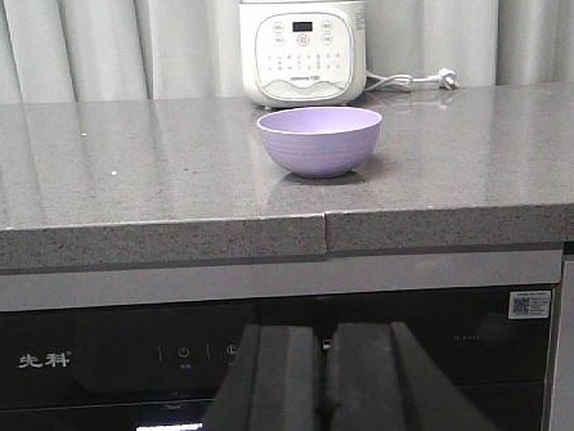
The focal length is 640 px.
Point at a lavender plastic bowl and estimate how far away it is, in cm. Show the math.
Position in the image: (317, 142)
Edge pixels: (263, 142), (375, 142)
Size in pixels = 375 - 263 = 112 px
Actual size ≈ 11.4 cm
Distance = focal length · actual size / size in pixels = 640 · 11.4 / 112 = 65.1 cm
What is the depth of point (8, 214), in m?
0.606
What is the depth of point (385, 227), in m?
0.580
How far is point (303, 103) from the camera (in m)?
1.004
